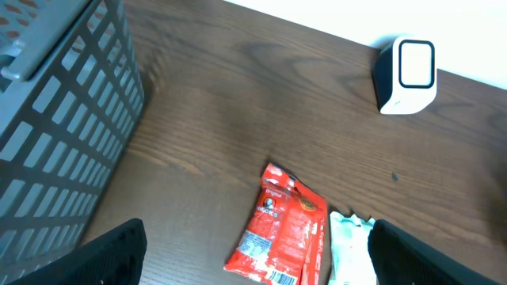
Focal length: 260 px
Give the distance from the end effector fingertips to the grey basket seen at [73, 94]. 19.3 centimeters
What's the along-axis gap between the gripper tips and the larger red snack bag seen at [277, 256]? 18.4 centimeters
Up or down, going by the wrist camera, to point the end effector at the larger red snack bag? down
